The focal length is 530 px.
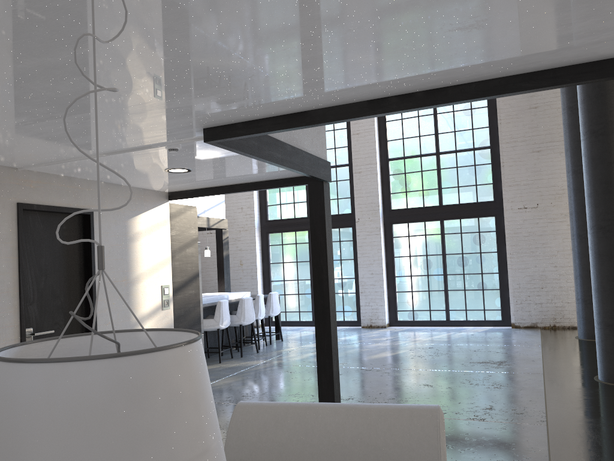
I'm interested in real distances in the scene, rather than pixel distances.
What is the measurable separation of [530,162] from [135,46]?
31.5 ft

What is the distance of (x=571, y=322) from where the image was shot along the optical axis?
9.84 meters

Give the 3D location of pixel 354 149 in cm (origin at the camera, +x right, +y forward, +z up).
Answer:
(103, 1159, 195)

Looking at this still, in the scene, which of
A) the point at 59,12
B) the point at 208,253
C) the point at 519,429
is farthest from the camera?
the point at 208,253

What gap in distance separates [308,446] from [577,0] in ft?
6.64

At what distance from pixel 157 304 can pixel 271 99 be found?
11.1 ft

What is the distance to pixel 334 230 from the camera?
39.6ft

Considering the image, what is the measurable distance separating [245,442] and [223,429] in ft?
8.21

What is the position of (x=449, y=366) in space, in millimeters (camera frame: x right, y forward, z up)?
(1875, 6999, -1680)

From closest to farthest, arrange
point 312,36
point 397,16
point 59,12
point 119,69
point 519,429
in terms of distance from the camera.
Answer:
point 59,12
point 397,16
point 312,36
point 119,69
point 519,429

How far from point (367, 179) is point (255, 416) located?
30.6 feet

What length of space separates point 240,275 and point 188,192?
7.15 m

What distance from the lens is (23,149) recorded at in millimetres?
3487

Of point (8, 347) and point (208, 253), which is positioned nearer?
point (8, 347)

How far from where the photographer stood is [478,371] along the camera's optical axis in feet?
21.7

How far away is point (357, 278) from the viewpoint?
38.6 ft

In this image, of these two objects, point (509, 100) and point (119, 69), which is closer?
point (119, 69)

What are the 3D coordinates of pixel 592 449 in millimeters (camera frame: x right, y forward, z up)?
(2063, 3848, -1526)

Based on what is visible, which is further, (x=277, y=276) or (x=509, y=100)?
(x=277, y=276)

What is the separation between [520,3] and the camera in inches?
70.4

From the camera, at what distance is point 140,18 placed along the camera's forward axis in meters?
1.76

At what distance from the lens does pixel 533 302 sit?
1011 cm

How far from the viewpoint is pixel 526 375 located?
6.27 metres
